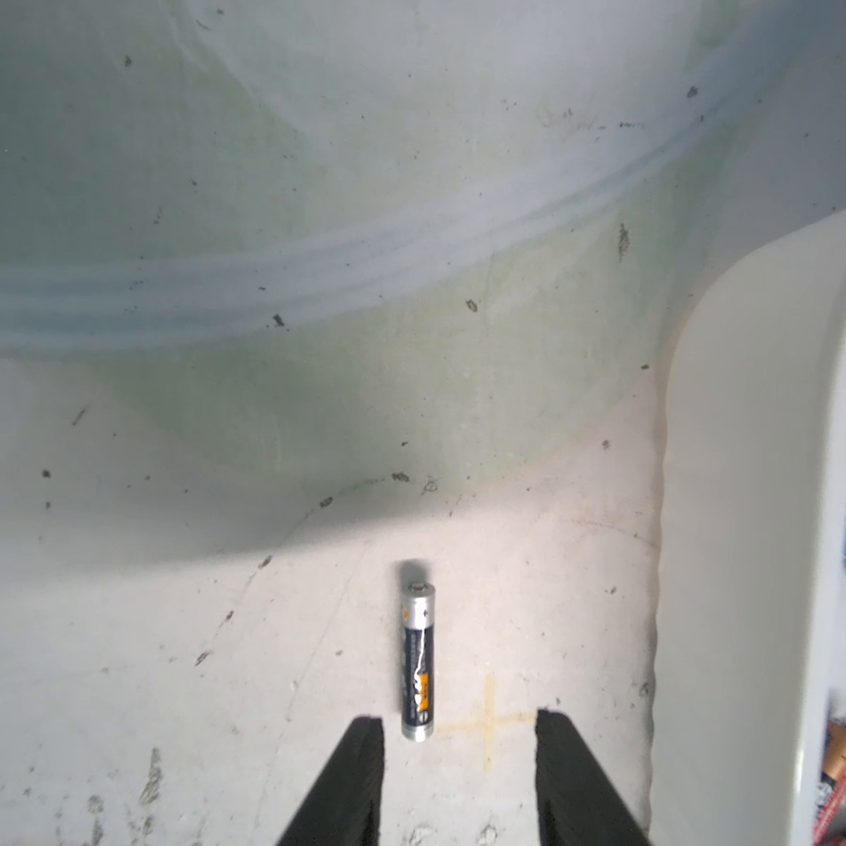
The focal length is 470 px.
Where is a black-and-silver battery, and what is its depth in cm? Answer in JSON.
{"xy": [417, 663], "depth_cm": 13.3}
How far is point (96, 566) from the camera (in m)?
0.12
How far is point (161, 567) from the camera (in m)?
0.12
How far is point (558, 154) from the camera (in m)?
0.12
